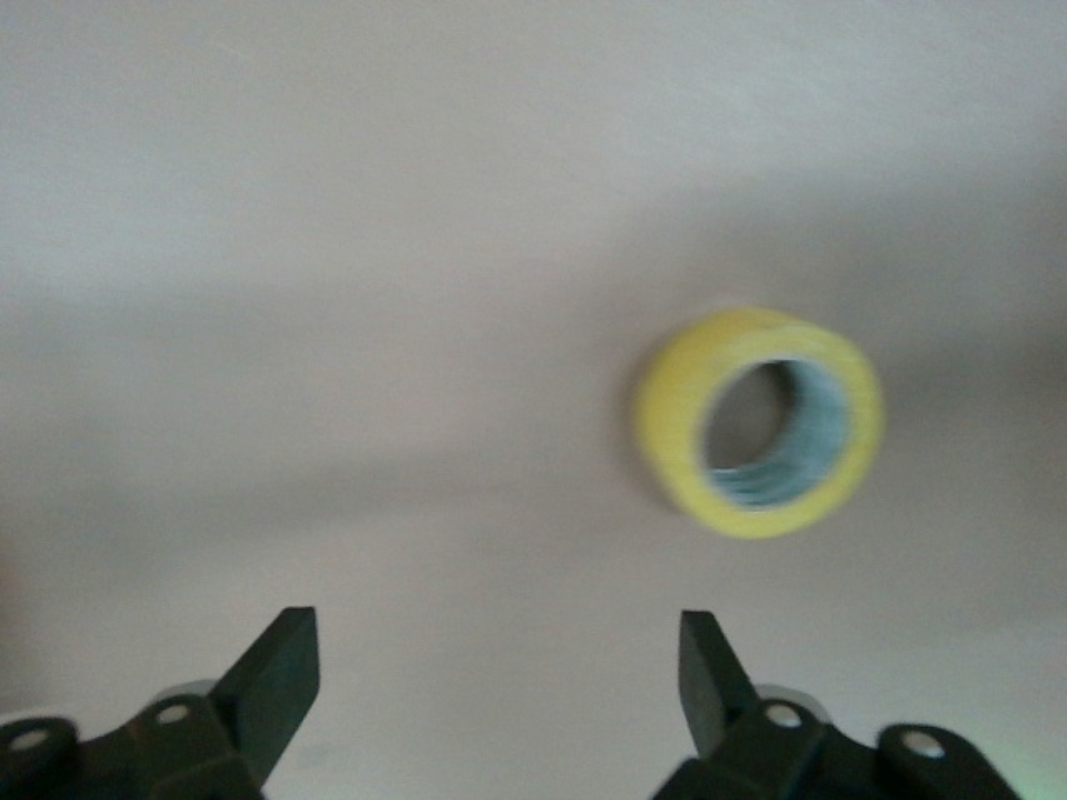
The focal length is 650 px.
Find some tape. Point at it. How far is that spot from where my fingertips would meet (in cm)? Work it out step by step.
Where the fingertips would meet: pixel (498, 651), depth ≈ 16.4 cm
Tape: pixel (812, 465), depth ≈ 34.0 cm
Forward = object depth - fingertip depth = 34.0 - 16.4 = 17.6 cm
Right of the fingertips ≈ 15.5 cm
Down from the fingertips ≈ -3.1 cm
Distance = √(forward² + right² + down²) = √(17.6² + 15.5² + (-3.1)²) = 23.7 cm
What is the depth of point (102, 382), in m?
0.313
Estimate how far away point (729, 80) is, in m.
0.300
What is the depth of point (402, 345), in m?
0.322
